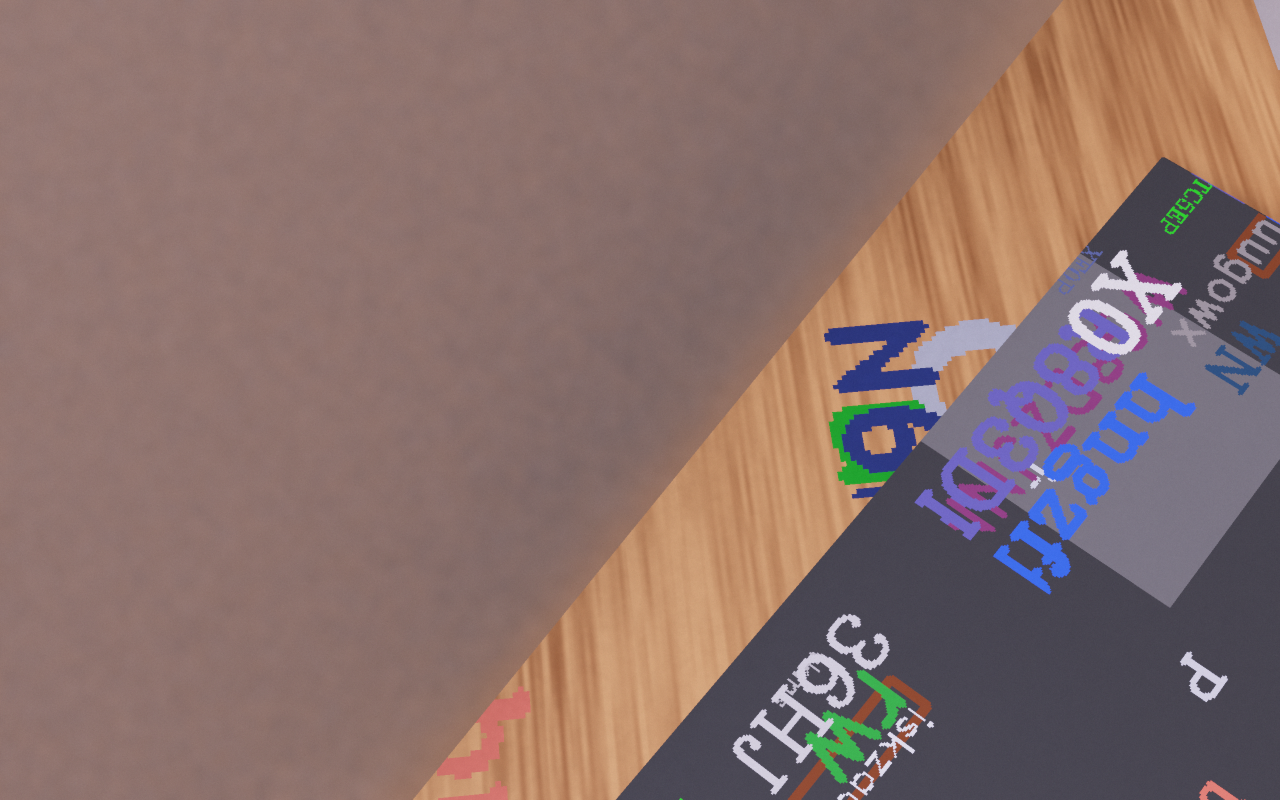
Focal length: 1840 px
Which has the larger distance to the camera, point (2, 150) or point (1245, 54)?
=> Point (1245, 54).
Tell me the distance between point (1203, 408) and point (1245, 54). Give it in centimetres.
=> Around 8.4 cm.
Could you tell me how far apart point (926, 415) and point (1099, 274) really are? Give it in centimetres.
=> Around 3.3 cm.
